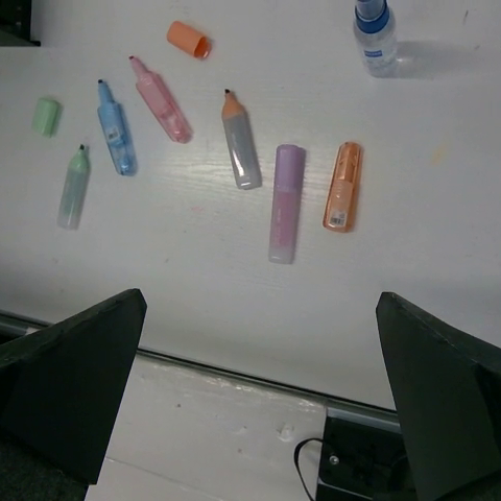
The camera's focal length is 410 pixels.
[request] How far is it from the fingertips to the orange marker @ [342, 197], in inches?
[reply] 10 inches
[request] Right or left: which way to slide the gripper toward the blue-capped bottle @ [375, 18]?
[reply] Right
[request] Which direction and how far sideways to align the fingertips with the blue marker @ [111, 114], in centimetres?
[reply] 18 centimetres to the left
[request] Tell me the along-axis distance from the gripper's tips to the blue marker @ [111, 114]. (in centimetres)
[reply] 33 centimetres
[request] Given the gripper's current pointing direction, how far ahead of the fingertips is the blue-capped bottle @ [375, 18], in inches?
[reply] 9 inches
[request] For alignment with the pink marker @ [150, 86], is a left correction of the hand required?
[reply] Yes
